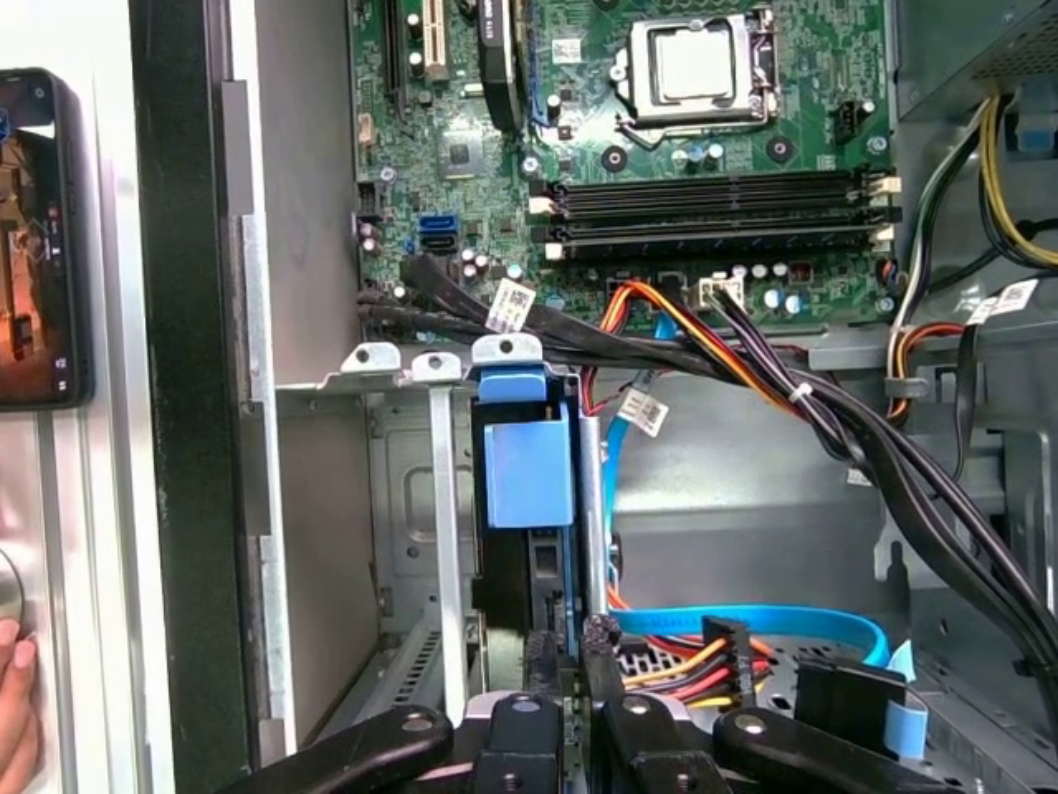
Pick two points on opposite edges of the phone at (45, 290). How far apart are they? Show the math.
True size ≈ 16.3 cm
Endpoints: (45, 73), (45, 407)
Apparent size = 407 - 73 = 334 px
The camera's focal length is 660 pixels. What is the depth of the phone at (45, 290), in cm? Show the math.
Distance = focal length × true size / apparent size = 660 × 16.3 / 334 = 32.2 cm
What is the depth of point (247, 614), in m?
0.15
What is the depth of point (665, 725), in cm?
10.2
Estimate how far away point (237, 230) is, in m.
0.15
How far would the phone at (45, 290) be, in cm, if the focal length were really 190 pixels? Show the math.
Distance = focal length × true size / apparent size = 190 × 16.3 / 334 = 9.3 cm
